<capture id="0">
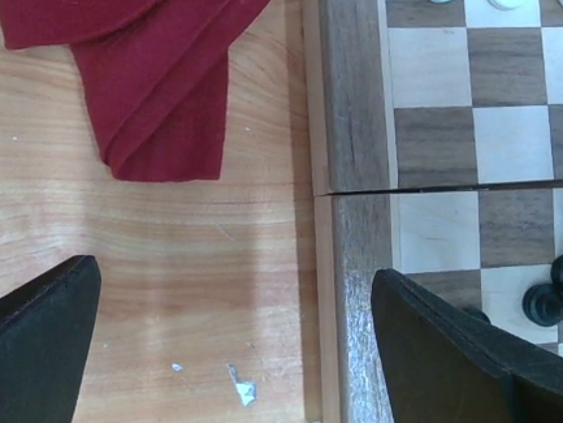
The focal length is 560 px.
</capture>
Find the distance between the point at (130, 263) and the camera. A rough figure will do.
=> About 211 mm
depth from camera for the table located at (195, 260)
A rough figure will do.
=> About 217 mm
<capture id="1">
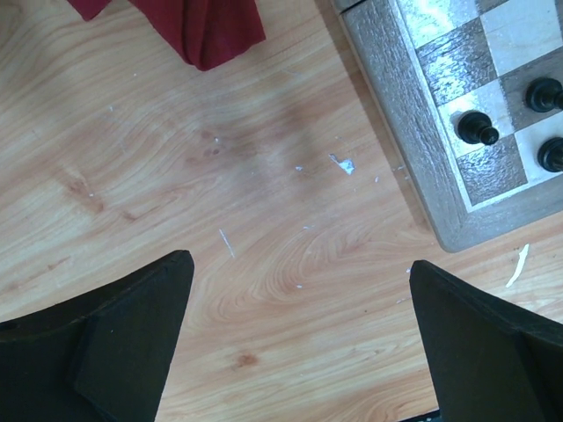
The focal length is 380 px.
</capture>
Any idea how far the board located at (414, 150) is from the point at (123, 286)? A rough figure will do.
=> About 151 mm
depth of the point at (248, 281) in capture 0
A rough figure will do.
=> About 221 mm
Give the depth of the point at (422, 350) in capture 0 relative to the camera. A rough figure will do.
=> About 111 mm
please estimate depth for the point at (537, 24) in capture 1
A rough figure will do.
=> About 164 mm
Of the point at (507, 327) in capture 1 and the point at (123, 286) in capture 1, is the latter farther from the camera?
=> Yep
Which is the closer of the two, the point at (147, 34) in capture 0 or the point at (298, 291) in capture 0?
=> The point at (147, 34) in capture 0
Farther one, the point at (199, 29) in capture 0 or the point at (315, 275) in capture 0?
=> The point at (315, 275) in capture 0
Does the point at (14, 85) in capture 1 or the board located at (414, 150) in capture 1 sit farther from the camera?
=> The point at (14, 85) in capture 1
